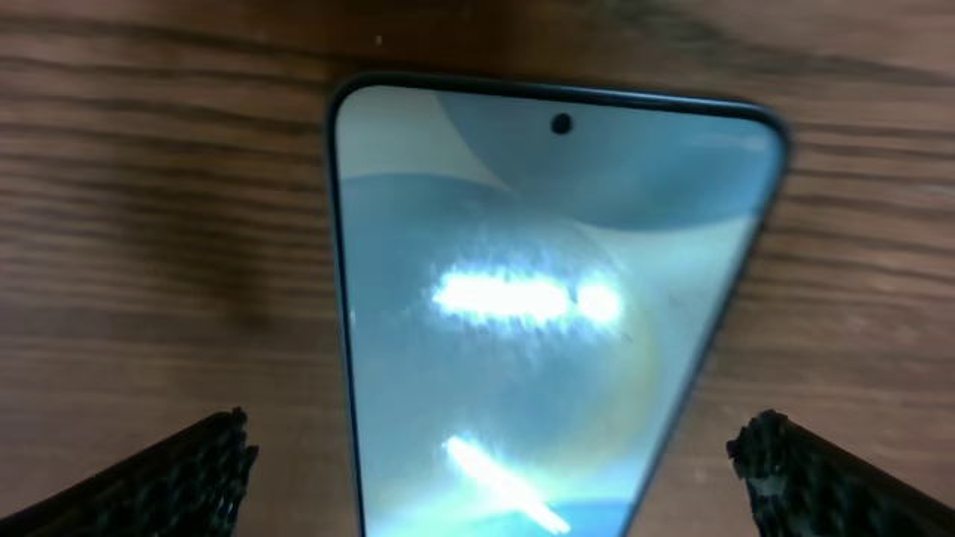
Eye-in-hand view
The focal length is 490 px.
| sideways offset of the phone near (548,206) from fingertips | 0.015 meters to the right. |
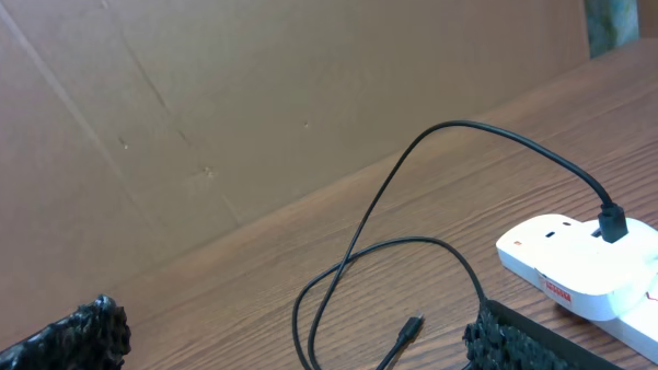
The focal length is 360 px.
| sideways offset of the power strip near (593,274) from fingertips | 0.181 meters to the right. |
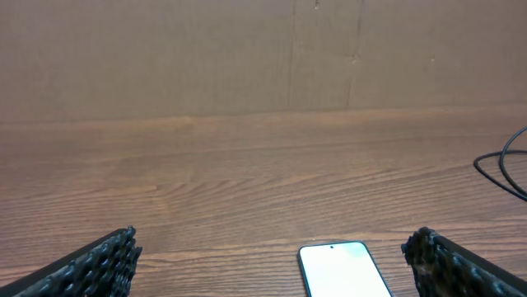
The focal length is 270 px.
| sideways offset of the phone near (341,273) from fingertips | 0.078 meters to the right. |
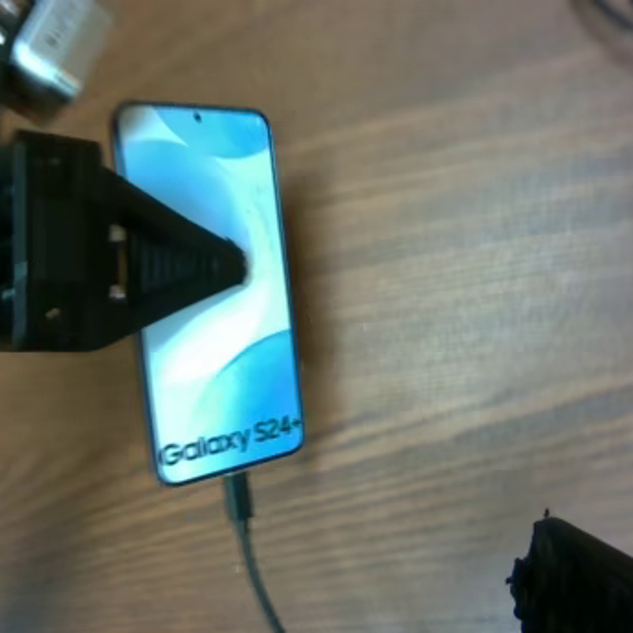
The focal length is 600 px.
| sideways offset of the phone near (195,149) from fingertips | 0.020 meters to the left. |
